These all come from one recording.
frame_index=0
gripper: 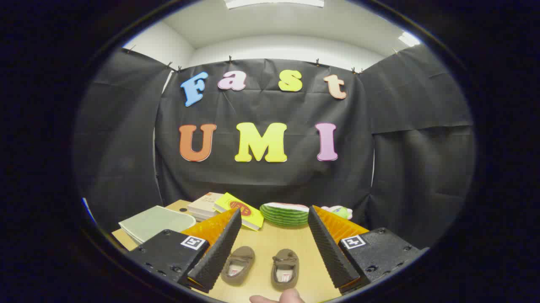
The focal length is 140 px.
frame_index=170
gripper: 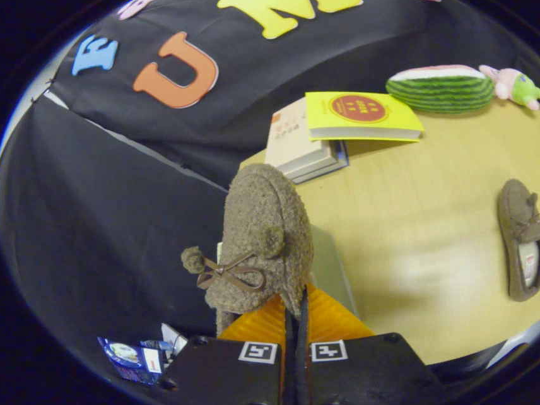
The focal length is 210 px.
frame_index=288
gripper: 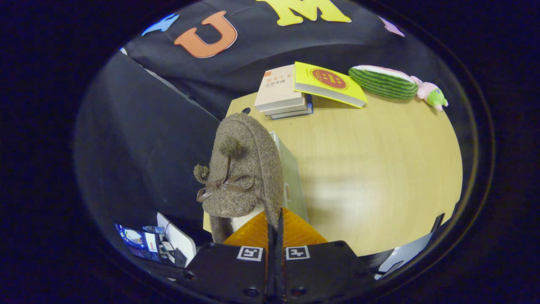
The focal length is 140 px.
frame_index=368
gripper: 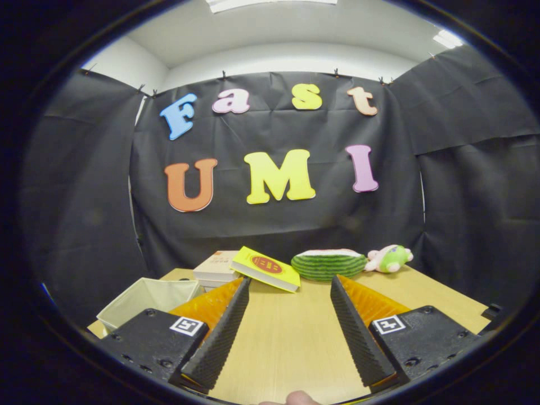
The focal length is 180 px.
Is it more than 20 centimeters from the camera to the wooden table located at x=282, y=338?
yes
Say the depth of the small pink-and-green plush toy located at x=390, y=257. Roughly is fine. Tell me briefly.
That's 55 centimeters.
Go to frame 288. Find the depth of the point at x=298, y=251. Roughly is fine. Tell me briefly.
I'd say 6 centimeters.
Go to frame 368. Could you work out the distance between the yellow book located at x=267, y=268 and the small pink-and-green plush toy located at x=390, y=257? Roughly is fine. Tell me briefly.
Approximately 46 centimeters.
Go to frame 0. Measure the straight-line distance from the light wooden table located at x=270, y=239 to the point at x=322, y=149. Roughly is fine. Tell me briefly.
Around 70 centimeters, point to point.
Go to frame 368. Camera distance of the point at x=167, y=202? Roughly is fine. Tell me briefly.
It's roughly 92 centimeters from the lens.
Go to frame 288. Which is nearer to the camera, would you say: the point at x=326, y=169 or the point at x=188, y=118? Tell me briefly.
The point at x=326, y=169 is closest.
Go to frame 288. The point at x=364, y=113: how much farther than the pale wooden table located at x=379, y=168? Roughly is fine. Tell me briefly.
Roughly 8 centimeters farther from the camera.
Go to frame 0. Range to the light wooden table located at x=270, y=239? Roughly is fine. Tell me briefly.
Looks like 50 centimeters.
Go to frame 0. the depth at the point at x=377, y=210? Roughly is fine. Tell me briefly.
It's roughly 76 centimeters from the lens.
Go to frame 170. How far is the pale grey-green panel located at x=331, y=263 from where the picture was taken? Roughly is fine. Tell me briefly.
Its depth is about 36 centimeters.
